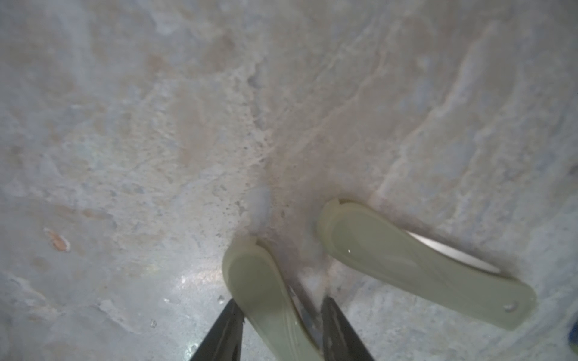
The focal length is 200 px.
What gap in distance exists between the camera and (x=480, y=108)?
0.227ft

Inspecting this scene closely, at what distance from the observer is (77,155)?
0.07 metres

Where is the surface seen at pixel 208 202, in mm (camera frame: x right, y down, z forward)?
(-29, 5, 80)

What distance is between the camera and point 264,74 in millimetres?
66

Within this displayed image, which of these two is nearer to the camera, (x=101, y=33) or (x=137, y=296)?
(x=101, y=33)

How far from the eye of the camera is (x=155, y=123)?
72mm

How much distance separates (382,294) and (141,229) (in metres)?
0.11

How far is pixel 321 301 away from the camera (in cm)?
9.5

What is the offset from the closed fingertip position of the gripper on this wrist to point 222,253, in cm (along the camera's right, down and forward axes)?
(-2.6, -2.5, -0.8)

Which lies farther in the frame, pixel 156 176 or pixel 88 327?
pixel 88 327

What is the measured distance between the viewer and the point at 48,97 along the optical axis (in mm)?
69

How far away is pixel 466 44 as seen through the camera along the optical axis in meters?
0.06

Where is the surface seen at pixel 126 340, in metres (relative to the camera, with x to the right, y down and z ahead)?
(-0.080, 0.073, 0.105)

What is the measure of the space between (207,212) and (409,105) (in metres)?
0.08

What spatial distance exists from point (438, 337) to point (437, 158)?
88 mm

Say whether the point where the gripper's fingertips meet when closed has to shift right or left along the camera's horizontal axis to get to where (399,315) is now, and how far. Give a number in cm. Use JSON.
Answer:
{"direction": "right", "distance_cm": 5.7}

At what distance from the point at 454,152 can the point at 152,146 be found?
0.11 m

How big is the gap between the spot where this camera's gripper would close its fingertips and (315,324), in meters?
0.02

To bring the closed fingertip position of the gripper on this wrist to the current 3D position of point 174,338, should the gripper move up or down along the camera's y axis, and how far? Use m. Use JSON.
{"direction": "down", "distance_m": 0.021}

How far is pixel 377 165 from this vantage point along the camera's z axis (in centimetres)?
7.5

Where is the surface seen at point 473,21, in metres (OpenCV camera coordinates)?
(0.058, -0.048, 0.061)

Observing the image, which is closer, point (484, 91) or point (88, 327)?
point (484, 91)

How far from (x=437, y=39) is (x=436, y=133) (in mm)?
27

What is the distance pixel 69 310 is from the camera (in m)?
0.10
